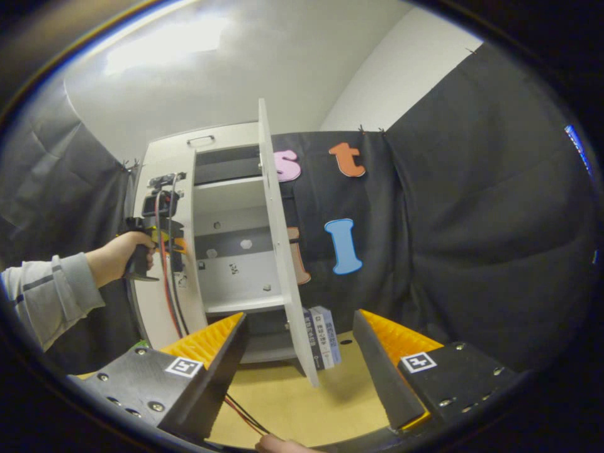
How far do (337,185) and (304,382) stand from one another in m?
1.052

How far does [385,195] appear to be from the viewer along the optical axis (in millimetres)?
1058

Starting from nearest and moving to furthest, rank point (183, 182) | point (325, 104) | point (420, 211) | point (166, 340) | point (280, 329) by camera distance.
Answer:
point (166, 340) < point (183, 182) < point (280, 329) < point (420, 211) < point (325, 104)

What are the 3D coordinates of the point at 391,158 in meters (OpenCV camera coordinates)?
(0.576, -0.499, 1.139)

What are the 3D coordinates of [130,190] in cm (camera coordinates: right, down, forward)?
(-68.3, -17.1, 57.7)

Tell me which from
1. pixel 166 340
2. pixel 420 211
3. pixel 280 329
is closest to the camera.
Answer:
pixel 166 340

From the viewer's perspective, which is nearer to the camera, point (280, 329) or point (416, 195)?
point (280, 329)

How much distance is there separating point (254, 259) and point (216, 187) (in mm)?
385

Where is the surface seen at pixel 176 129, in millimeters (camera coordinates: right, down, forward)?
(-1543, -1383, 1869)

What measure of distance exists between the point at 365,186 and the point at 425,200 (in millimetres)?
353

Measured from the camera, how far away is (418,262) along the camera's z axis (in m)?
0.974

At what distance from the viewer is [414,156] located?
3.146 feet

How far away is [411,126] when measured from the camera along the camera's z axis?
3.059ft

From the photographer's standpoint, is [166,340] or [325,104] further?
[325,104]

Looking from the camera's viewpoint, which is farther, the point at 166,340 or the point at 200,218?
the point at 200,218

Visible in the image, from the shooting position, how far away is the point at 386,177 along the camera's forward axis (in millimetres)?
1090

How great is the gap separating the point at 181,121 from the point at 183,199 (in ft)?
6.812

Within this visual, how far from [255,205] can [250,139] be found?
343mm

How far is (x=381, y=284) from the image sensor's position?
3.192 feet

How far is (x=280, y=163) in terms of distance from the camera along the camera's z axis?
3.599 feet

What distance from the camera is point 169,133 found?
1880mm

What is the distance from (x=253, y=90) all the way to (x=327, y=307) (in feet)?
7.660

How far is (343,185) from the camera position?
108.3 centimetres
